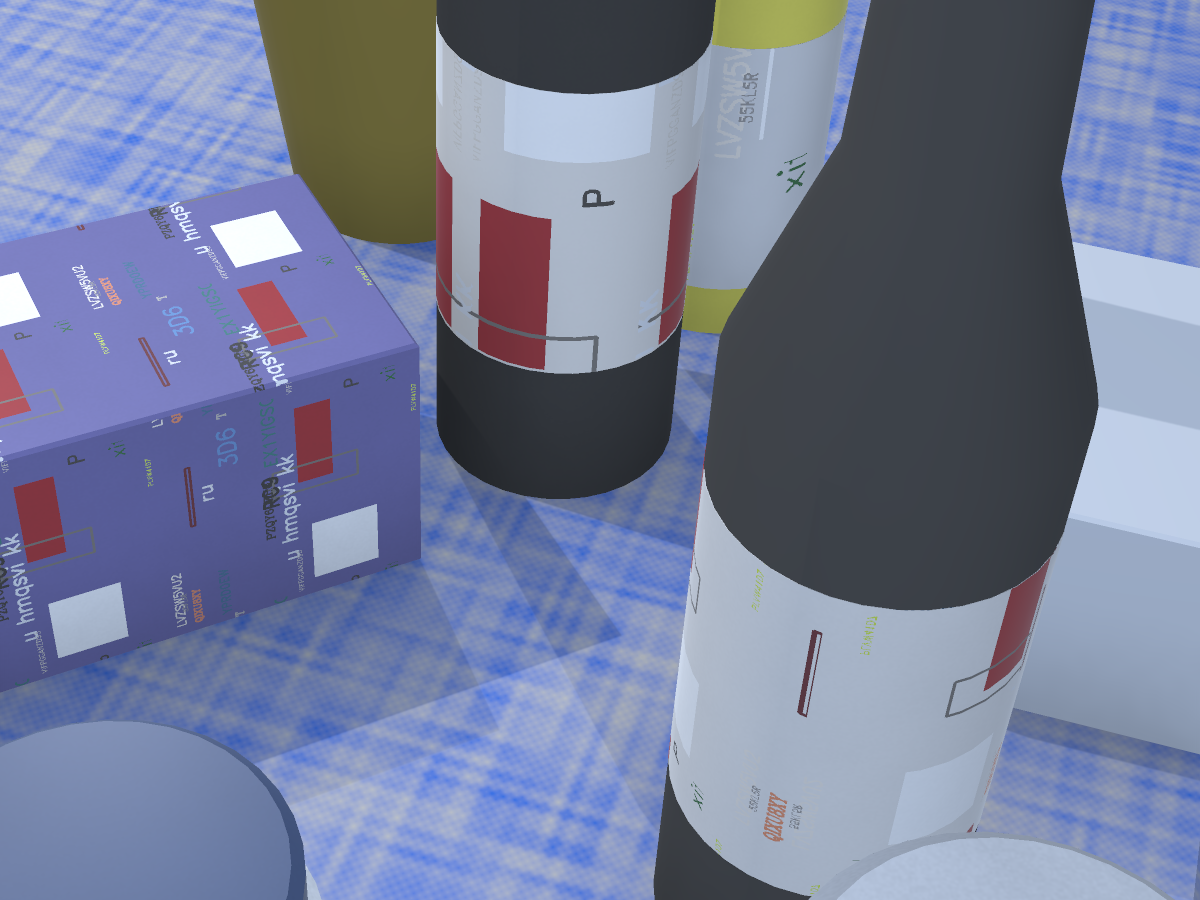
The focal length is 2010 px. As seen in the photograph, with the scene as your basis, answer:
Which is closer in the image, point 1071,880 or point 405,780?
point 1071,880

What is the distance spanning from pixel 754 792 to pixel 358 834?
102 mm

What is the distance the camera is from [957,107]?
0.267 meters

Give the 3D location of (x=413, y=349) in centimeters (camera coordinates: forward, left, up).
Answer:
(42.9, 4.0, 2.1)

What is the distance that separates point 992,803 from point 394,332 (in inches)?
6.40

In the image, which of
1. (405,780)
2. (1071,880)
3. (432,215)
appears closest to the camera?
(1071,880)

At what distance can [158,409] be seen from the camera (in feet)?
1.341

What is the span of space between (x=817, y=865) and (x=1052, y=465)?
94 millimetres

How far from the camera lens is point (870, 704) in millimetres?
324

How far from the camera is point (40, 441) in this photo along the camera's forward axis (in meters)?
0.400

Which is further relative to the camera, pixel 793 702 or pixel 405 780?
pixel 405 780

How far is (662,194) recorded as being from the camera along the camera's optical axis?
441mm

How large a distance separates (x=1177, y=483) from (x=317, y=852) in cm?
19.3

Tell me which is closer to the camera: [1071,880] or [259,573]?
[1071,880]

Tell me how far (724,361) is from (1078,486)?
5.16 inches

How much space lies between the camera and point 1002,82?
0.264 meters

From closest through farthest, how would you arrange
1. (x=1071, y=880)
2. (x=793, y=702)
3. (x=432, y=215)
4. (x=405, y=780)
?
(x=1071, y=880), (x=793, y=702), (x=405, y=780), (x=432, y=215)

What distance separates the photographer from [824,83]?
503 mm

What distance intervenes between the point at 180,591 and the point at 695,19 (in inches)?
6.54

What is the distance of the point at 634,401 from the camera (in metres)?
0.478

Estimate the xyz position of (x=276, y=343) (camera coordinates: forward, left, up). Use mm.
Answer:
(427, 69, 23)

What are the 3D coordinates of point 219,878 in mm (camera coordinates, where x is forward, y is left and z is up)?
(286, 54, -61)

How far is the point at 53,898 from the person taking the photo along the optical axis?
0.925ft
